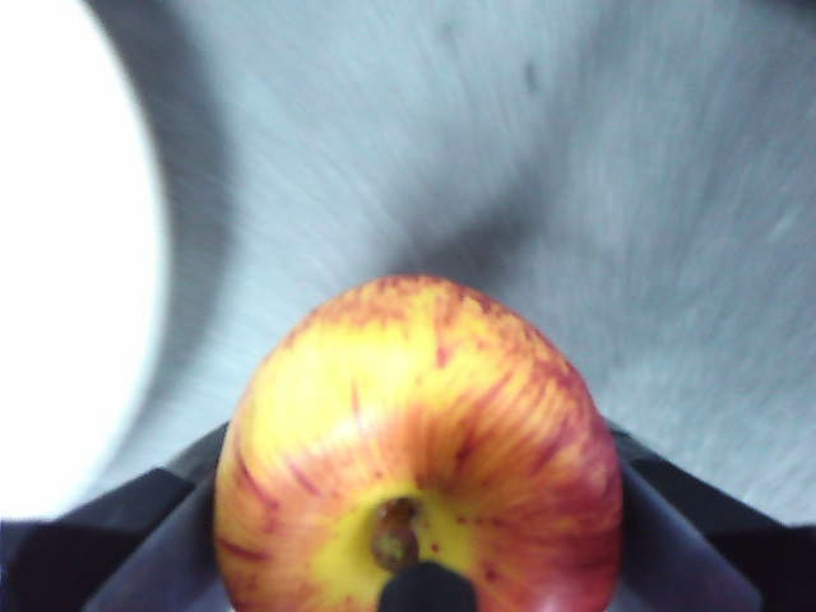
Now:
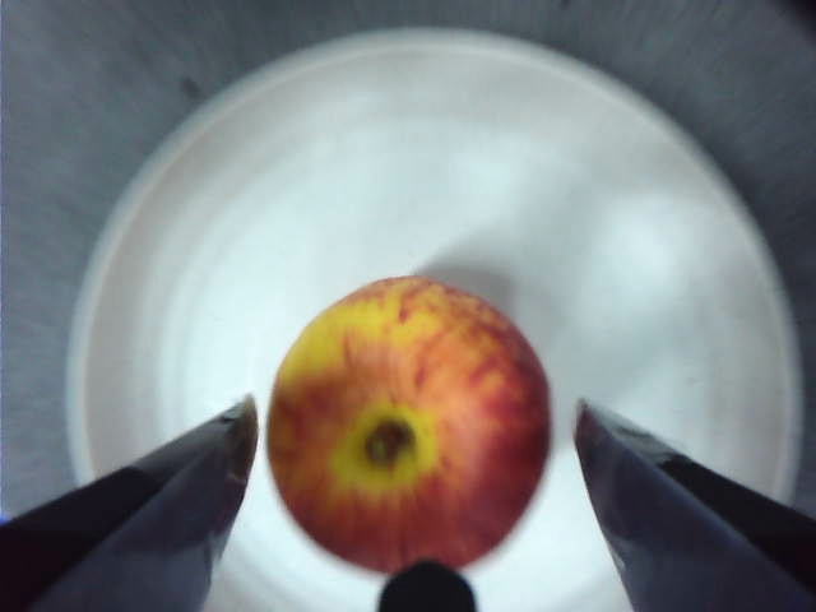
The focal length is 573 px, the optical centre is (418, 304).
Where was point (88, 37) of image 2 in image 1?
out of view
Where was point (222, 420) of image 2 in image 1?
on the gripper
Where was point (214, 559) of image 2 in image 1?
on the gripper
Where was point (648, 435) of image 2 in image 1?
on the gripper
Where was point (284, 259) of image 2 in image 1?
out of view
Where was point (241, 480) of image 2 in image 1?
on the gripper
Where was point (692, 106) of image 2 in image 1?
out of view
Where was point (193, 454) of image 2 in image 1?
on the gripper
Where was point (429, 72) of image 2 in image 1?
out of view
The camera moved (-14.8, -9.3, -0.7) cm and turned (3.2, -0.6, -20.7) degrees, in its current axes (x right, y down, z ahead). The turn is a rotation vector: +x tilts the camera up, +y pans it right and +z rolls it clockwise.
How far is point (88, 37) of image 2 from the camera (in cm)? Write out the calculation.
Match in image 1: out of view, so can't triangulate
Depth ≈ 18.6 cm
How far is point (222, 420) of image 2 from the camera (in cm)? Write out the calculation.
Match in image 1: it moves with the camera, so can't triangulate
Depth ≈ 11.7 cm
